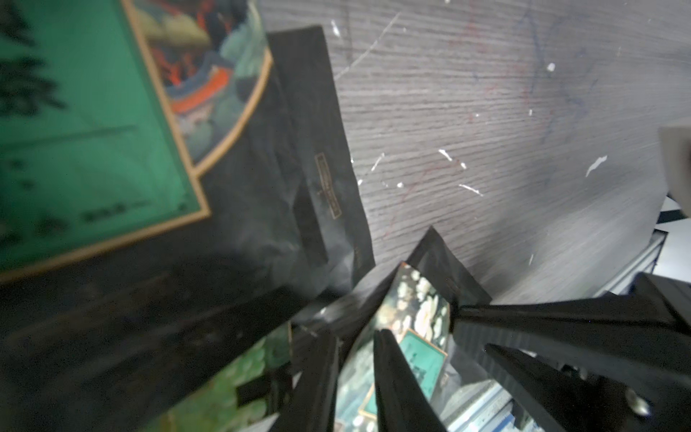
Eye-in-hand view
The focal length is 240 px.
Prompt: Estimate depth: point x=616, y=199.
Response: 22.4 centimetres

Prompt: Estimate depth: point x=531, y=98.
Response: 12.0 centimetres

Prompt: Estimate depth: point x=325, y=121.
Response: 7.2 centimetres

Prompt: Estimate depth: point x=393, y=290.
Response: 10.6 centimetres

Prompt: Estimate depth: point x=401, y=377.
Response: 6.9 centimetres

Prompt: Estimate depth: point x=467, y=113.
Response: 10.0 centimetres

